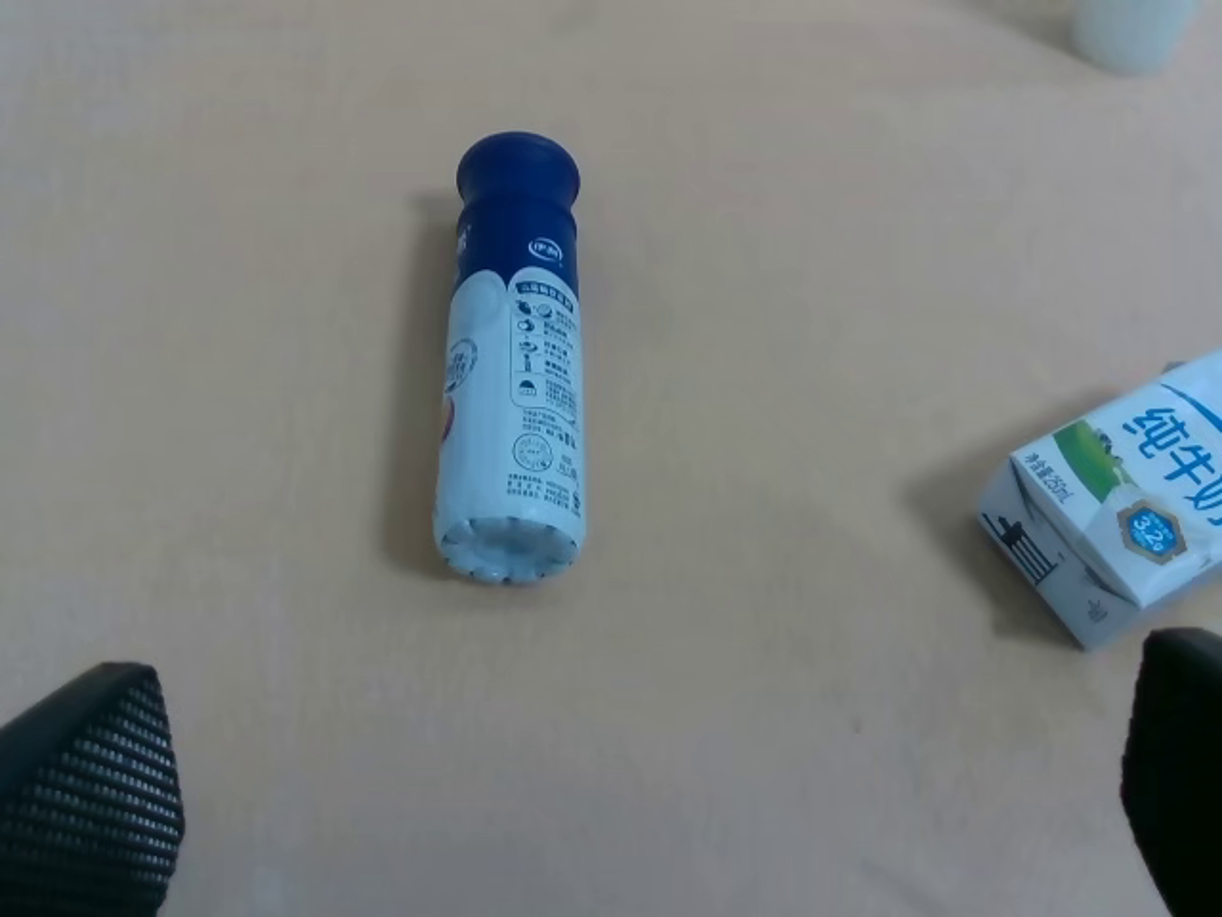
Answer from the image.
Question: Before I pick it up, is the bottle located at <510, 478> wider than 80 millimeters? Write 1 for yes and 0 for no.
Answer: 0

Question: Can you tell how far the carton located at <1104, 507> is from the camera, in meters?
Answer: 0.376

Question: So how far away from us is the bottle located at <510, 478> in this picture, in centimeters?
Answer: 36.0

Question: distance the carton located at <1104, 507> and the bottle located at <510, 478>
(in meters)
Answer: 0.190

